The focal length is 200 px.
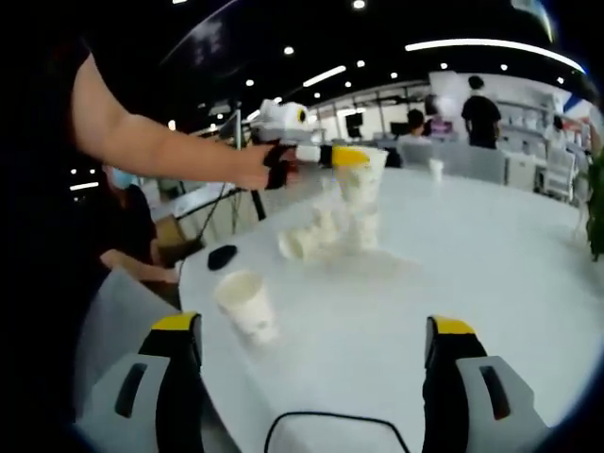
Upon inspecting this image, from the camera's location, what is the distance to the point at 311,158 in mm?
253

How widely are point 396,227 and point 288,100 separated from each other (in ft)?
20.816

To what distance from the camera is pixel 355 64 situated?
307.3 cm

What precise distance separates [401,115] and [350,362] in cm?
594.1

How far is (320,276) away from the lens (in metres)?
0.371

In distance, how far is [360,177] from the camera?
0.853 ft

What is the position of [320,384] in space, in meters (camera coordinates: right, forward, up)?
(0.010, 0.181, -0.181)

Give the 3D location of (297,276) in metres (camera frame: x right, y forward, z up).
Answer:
(-0.027, 0.382, -0.093)

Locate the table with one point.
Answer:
(491,283)

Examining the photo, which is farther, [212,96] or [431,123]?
[212,96]

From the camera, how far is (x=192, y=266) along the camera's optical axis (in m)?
0.491

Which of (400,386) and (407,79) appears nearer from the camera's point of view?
(400,386)

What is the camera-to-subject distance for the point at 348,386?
173 mm

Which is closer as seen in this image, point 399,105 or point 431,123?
point 431,123

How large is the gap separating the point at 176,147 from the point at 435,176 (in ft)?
3.095

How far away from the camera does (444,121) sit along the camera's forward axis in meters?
2.083

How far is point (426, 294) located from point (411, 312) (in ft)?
0.148

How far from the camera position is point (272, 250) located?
49.3cm
